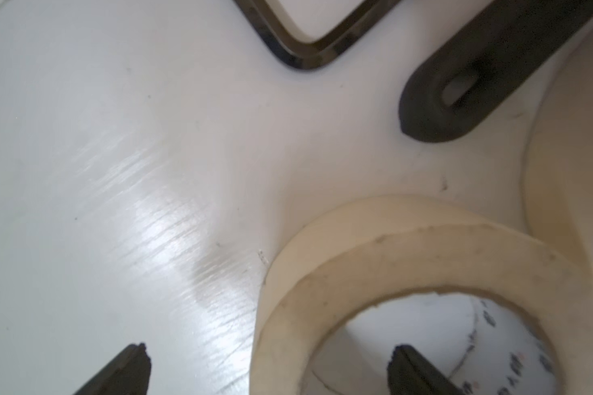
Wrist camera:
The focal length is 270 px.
### Work out how far left or right the roll seen at (383, 249) is from the claw.
right by 3.1 centimeters

### Do we move right or left to line up with the hex key seen at (305, 56)?
right

### How far is the hex key seen at (305, 56) in front of your fingers, counting only the direction they point?
4.1 centimeters

